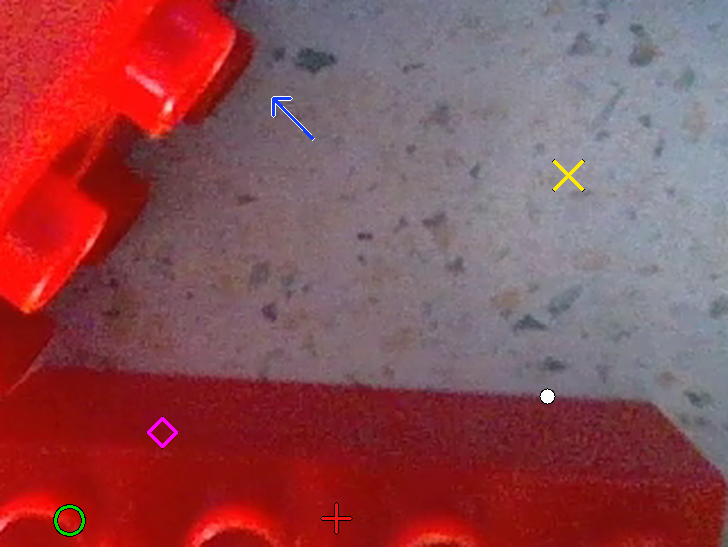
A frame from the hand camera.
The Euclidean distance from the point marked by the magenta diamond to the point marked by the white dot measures 0.039m.
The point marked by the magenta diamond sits 0.075m from the camera.
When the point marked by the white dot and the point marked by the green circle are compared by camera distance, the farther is the point marked by the white dot.
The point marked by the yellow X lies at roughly 0.087m from the camera.
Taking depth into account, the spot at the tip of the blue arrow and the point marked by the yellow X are 0.029m apart.
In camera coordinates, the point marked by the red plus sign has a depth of 0.072m.
